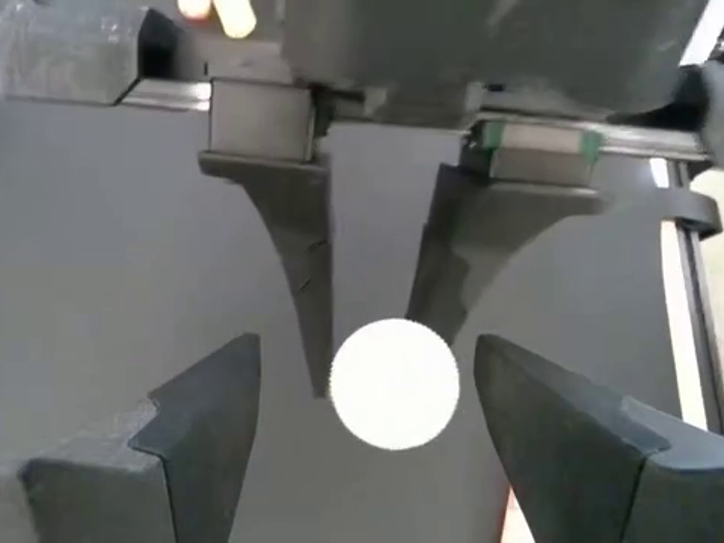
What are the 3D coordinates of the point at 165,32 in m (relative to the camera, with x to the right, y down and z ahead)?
(-0.045, -0.054, 0.107)

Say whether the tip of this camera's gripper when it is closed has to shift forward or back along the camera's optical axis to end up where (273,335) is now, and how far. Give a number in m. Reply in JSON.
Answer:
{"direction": "forward", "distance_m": 0.166}

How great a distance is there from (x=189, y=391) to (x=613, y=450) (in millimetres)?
60

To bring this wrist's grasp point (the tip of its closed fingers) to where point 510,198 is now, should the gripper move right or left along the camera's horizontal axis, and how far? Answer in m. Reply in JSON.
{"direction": "right", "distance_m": 0.035}

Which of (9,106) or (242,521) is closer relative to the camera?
(242,521)

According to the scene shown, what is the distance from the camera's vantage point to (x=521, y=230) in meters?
0.126

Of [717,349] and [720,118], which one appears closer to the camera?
[720,118]

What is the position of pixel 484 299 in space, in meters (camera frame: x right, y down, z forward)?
(0.077, 0.018, 0.319)

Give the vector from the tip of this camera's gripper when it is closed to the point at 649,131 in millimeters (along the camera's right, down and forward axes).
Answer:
(64, -52, 7)

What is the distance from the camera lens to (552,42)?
0.207 ft

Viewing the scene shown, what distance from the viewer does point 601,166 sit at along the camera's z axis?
0.383 metres

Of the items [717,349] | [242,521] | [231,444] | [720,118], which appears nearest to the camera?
[231,444]

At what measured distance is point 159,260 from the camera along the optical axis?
273 millimetres

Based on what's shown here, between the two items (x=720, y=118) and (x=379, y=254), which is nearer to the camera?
(x=720, y=118)

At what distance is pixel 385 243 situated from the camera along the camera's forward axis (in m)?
0.314

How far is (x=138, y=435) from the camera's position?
0.061 m

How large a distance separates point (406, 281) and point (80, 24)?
235mm

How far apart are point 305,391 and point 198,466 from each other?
0.205 metres

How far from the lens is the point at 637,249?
365 millimetres

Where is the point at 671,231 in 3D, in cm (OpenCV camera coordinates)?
(22.8, -2.9, 37.8)

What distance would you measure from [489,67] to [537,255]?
0.965 ft

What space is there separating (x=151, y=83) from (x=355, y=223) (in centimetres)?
21.1

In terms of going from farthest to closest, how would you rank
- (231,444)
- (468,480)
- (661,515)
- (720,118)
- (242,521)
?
(468,480) → (242,521) → (720,118) → (231,444) → (661,515)

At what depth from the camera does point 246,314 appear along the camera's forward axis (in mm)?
276

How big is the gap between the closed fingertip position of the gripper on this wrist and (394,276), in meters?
0.199

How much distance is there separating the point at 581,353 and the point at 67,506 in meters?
0.331

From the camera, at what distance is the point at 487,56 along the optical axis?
0.065 metres
